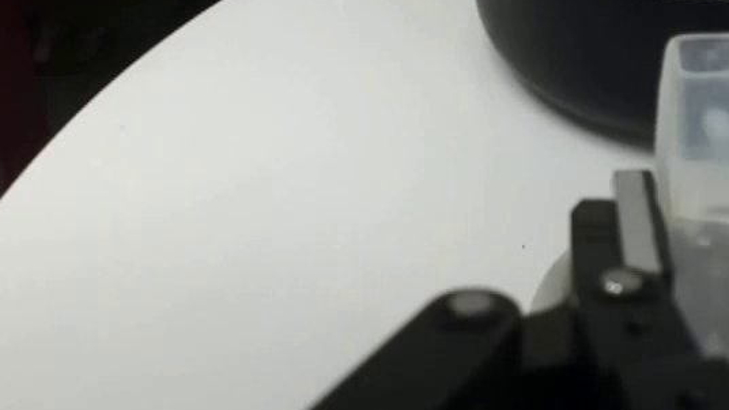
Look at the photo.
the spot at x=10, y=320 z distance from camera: 0.472 meters
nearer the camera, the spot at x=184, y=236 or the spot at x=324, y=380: the spot at x=324, y=380
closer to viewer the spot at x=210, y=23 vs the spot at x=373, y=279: the spot at x=373, y=279
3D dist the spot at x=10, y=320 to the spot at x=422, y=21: 0.273 meters
